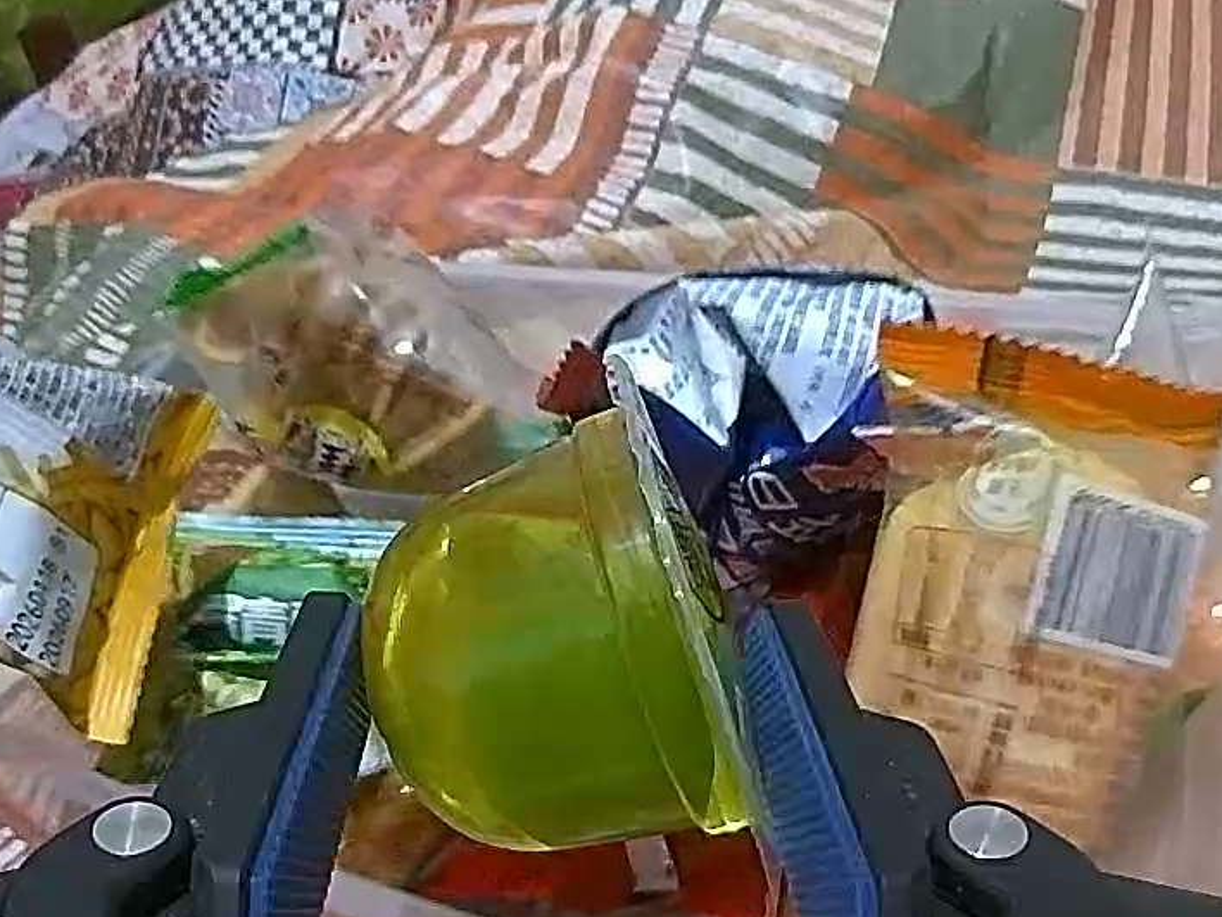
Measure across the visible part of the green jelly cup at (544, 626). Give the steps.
Actual span ≈ 4.6 cm
Edge pixels: (528, 458), (566, 847)
Apparent span = √((566 - 528)² + (847 - 458)²) = 391 px
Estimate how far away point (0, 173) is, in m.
0.961
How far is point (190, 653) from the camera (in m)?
0.190
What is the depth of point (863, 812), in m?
0.080
